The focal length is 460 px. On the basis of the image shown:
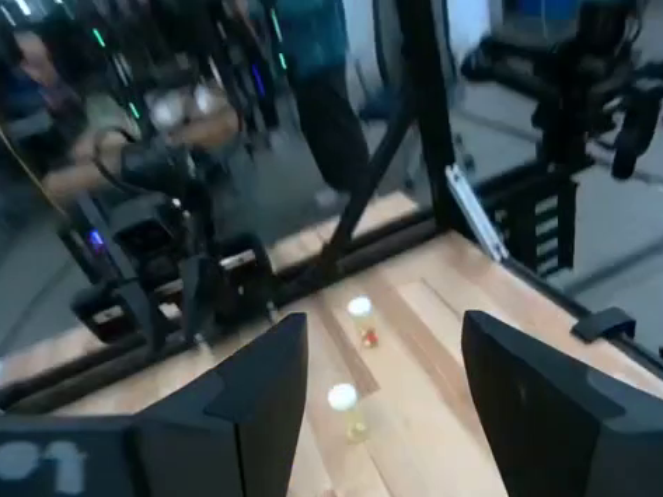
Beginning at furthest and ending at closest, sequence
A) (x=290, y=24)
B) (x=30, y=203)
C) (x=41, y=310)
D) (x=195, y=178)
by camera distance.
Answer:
(x=30, y=203) → (x=41, y=310) → (x=290, y=24) → (x=195, y=178)

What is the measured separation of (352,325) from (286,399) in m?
0.52

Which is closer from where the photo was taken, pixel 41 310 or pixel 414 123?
pixel 414 123

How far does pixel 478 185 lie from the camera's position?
2.604 feet

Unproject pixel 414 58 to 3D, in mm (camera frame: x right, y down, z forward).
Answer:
(107, -247, 587)

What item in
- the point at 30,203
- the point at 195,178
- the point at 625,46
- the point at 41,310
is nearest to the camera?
the point at 195,178

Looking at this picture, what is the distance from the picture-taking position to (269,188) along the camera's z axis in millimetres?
2804

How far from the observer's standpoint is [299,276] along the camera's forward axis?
68.6 cm

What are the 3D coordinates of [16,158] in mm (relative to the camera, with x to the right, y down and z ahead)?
(-2331, -663, 3424)

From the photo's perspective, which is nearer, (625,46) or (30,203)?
(625,46)

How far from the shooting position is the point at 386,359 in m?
0.53

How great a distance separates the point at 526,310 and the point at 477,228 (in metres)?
0.16

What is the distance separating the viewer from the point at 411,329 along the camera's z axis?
56.1 cm

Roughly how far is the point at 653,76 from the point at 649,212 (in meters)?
1.83

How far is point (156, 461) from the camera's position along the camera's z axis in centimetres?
4.0

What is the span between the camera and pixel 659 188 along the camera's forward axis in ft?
7.12

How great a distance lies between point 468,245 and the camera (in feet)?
2.22

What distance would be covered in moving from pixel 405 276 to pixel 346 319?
11.2 cm

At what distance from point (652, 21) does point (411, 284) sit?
5.05 m

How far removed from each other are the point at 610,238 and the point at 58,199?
2.26 meters

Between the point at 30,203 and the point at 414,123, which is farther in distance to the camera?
the point at 30,203

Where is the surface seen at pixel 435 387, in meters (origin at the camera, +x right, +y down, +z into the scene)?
(0.111, 0.148, 0.478)

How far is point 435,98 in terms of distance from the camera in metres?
0.62
